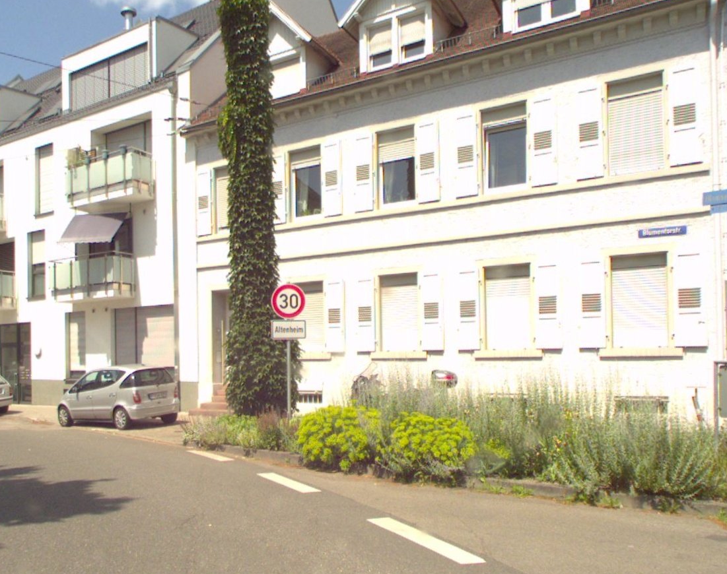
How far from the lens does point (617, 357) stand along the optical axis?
14.2 m

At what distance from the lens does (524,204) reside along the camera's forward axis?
15281mm

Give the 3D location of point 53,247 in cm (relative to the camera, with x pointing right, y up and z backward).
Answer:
(-1120, 146, -2171)

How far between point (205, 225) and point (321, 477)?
39.6 feet

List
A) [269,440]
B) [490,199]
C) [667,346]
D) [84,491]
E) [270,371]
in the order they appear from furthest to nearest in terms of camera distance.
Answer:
1. [490,199]
2. [667,346]
3. [270,371]
4. [269,440]
5. [84,491]

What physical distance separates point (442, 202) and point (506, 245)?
182 cm

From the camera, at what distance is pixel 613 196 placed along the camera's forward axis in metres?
14.6

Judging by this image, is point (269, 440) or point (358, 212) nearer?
point (269, 440)

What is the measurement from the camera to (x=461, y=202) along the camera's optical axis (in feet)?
51.7

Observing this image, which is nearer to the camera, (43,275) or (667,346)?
(667,346)

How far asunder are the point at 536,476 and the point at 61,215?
19.3m

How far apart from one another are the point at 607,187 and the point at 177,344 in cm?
1195

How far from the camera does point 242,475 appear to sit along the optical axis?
8.37 metres

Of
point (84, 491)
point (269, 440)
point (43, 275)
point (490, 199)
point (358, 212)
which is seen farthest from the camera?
point (43, 275)

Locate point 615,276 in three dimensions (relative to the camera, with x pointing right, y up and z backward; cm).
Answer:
(505, 16, -1454)

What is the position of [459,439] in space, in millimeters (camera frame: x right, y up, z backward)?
(1152, -1899, -8235)

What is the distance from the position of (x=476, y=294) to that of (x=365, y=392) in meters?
6.09

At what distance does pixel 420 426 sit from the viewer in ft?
27.7

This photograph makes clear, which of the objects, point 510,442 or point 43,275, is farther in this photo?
point 43,275

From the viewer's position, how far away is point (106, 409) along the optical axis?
49.3ft

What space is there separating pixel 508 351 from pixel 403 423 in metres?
6.63

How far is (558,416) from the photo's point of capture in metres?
8.30

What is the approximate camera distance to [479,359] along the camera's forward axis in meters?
15.3
